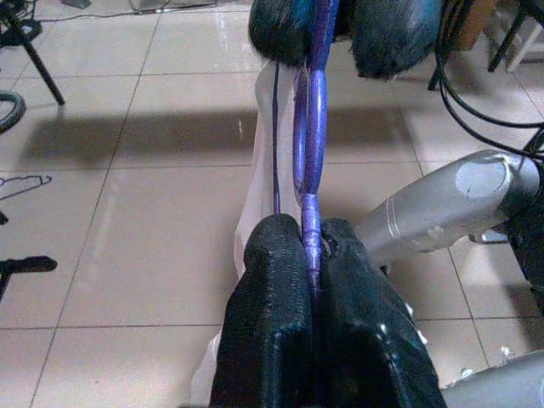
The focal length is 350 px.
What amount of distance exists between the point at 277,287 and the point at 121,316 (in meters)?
0.983

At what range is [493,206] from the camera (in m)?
0.371

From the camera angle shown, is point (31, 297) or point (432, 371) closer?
point (432, 371)

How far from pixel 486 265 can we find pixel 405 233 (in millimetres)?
682

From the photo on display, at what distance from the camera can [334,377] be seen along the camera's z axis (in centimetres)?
6.1

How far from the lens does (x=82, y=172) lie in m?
1.166

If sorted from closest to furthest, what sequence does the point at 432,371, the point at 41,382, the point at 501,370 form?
the point at 432,371
the point at 501,370
the point at 41,382

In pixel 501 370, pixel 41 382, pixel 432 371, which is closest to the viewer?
pixel 432 371

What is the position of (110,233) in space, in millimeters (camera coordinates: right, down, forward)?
(-505, 86, 1043)

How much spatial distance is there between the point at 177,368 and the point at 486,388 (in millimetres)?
722

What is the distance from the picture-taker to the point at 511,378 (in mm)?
313

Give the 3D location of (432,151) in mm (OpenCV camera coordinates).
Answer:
(549, -187, 1190)

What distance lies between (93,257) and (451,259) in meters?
1.042

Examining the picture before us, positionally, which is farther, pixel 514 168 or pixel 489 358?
pixel 489 358

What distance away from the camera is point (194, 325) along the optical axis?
90.4 centimetres

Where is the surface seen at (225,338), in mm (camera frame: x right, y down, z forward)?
(-9, 24, 62)

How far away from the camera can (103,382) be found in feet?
2.717

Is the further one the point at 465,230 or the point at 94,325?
the point at 94,325

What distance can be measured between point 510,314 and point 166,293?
3.044 ft

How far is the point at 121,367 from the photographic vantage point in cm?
84.5

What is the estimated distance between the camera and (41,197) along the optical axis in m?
1.104

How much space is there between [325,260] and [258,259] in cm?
1.6

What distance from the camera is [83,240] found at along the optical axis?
102.5 centimetres
